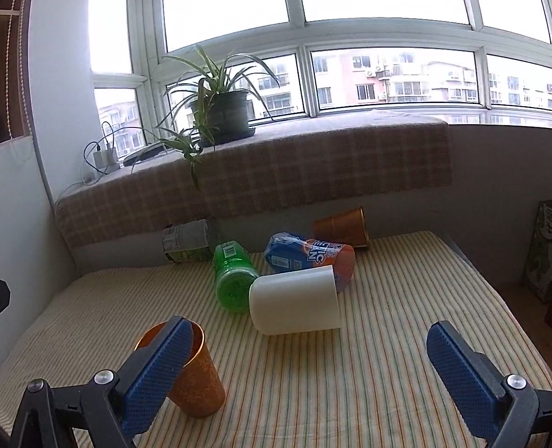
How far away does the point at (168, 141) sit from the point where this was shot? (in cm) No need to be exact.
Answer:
about 48 cm
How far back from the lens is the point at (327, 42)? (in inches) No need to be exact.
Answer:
about 42 in
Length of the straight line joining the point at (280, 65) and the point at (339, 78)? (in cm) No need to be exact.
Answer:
about 28 cm
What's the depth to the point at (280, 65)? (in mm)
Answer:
about 1151 mm
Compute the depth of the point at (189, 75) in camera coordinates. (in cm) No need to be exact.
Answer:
about 115 cm
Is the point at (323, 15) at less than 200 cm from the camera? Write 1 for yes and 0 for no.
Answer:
1
